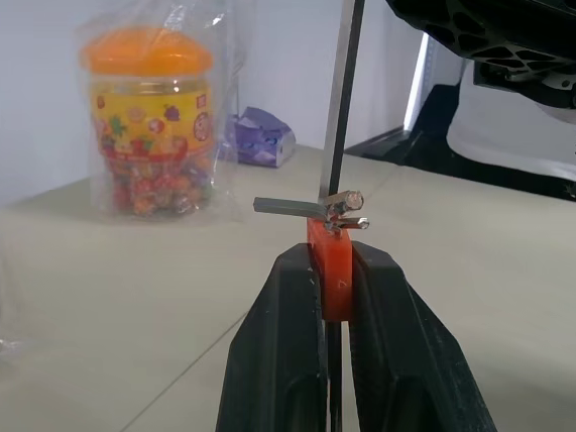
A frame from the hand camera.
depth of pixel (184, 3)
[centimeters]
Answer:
46.4 cm or so.
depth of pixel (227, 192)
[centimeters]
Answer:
55.9 cm or so.
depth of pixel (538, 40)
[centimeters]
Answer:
11.1 cm or so.
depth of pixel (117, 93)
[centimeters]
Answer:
42.4 cm or so.
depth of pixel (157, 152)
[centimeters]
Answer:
44.9 cm or so.
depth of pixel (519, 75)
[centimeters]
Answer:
14.1 cm or so.
